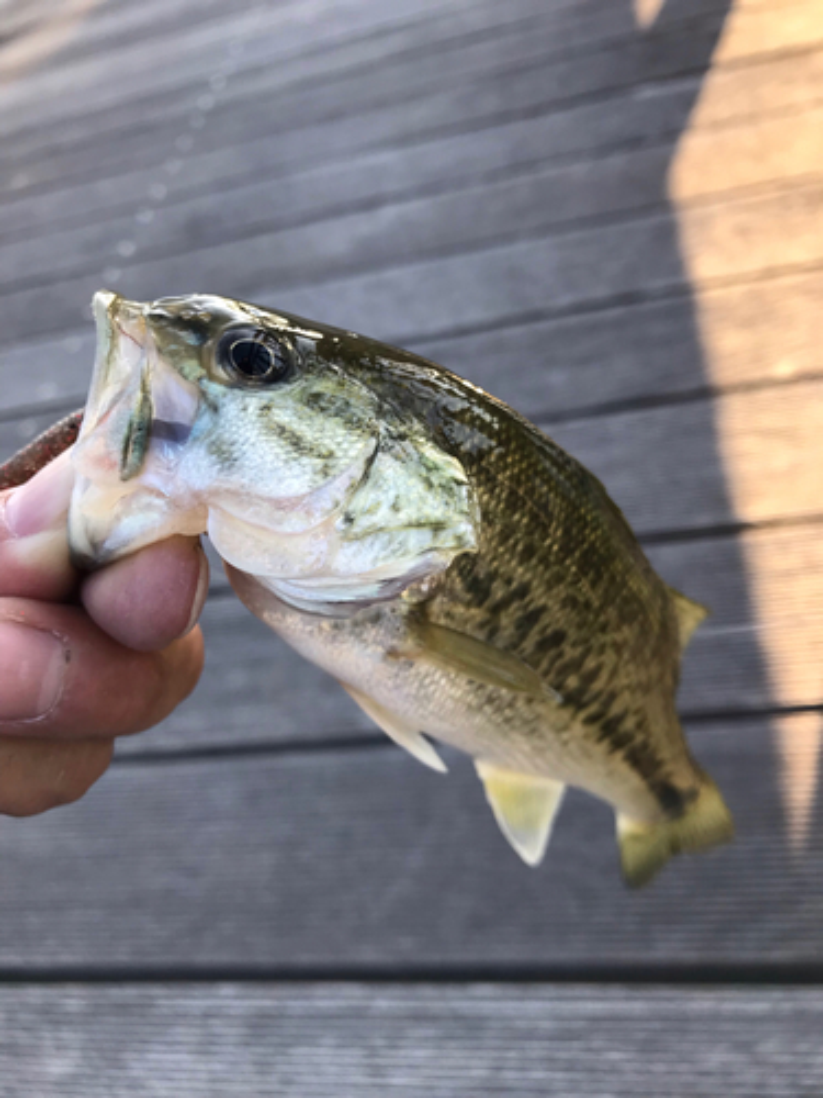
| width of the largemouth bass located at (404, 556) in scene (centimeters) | 5.7 |
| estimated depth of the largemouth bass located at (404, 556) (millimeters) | 194 |
